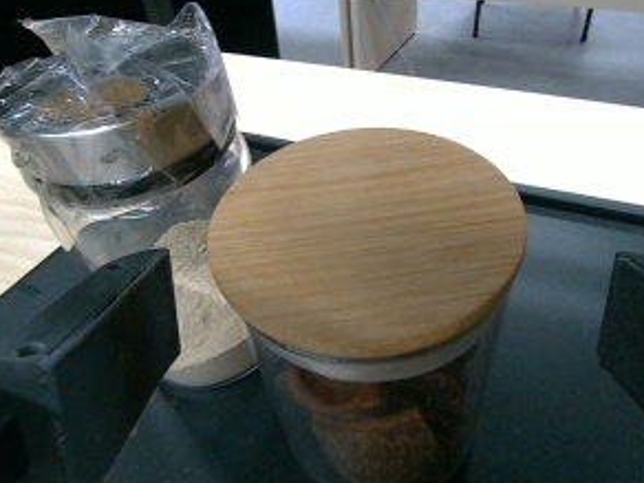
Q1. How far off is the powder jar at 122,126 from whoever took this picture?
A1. 10.4 cm from the camera.

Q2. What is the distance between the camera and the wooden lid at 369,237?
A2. Depth: 9.8 cm.

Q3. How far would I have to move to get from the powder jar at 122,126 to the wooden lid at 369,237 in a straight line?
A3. Looks like 5.8 cm.

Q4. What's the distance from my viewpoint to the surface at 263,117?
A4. That's 33.8 cm.

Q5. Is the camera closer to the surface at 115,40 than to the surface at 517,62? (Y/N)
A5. Y.

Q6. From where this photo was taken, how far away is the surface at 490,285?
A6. It's roughly 8.6 cm from the lens.

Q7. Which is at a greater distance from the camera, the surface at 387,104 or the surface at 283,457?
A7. The surface at 387,104 is deeper.

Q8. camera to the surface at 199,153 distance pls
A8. It's roughly 11.8 cm from the lens.

